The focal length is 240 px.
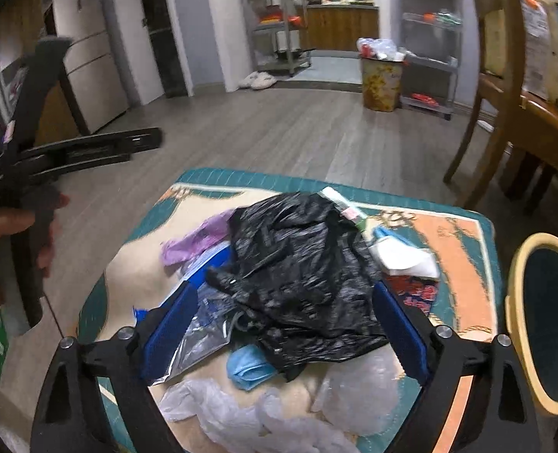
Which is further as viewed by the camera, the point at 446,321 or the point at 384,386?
the point at 446,321

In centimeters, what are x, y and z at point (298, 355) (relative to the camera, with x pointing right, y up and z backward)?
(1.1, -7.7, -12.5)

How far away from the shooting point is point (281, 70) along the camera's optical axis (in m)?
1.77

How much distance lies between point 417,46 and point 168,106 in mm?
1889

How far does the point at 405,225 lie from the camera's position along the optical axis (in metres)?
0.27

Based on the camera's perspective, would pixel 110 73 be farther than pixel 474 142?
Yes

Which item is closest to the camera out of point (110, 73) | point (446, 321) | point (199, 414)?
point (199, 414)

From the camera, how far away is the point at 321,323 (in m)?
0.13

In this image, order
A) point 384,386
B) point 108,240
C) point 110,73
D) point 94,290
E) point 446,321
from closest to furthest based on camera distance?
point 384,386 → point 446,321 → point 94,290 → point 108,240 → point 110,73

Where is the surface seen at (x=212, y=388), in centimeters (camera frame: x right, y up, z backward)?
(-5.8, -14.0, -16.4)

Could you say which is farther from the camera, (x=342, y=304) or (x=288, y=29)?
(x=288, y=29)

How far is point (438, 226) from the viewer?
0.25 m

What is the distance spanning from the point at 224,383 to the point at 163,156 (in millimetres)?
1053

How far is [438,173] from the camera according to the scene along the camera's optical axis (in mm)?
684

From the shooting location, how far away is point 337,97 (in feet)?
4.08

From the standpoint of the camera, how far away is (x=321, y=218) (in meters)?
0.18

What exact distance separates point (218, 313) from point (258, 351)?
0.04 m

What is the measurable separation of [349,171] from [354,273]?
629mm

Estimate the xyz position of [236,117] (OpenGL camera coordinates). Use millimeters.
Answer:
(-230, 583, -1170)

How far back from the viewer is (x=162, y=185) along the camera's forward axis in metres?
0.81

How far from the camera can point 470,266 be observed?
0.21 metres

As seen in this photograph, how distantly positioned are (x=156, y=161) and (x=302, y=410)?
1104 mm

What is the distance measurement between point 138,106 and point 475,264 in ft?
9.30
